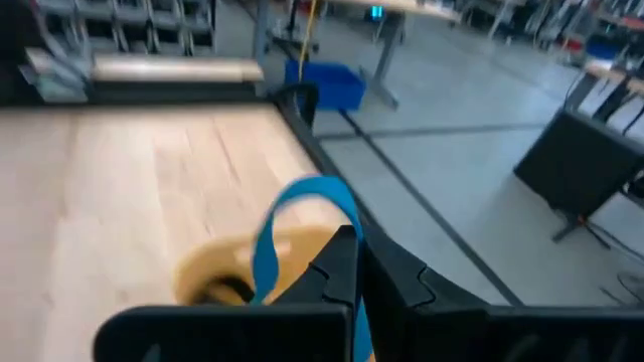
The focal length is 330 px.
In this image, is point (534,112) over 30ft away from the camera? No.
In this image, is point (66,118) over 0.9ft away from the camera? Yes.
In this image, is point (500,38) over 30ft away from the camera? No.
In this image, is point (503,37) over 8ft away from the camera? Yes.
